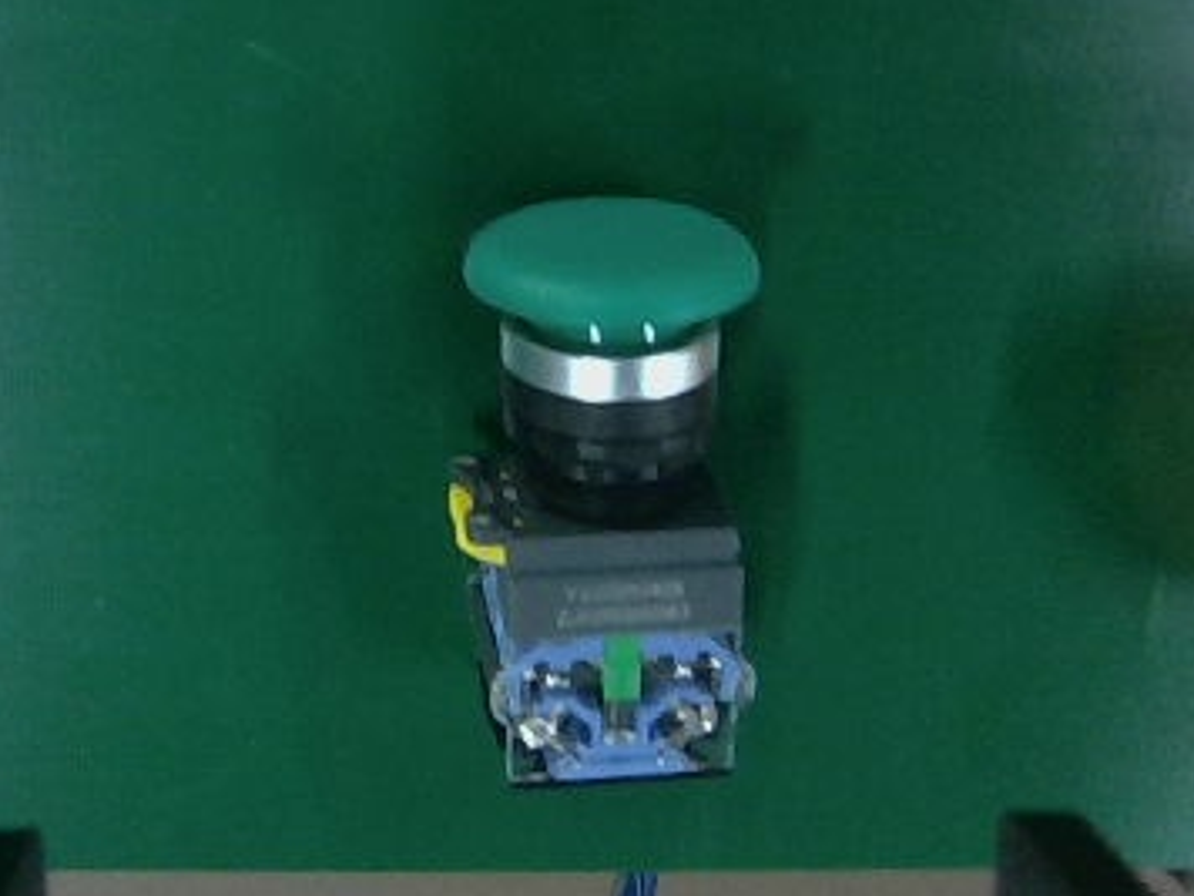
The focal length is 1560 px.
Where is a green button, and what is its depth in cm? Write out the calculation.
Location: (602, 273)
Edges: (464, 275), (759, 275)
Size in pixels = 759 - 464 = 295 px
Actual size ≈ 4.0 cm
Depth = focal length × actual size / size in pixels = 1560 × 4.0 / 295 = 21.2 cm
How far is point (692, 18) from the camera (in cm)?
21.3
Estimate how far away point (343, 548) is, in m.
0.234
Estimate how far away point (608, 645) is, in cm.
20.8
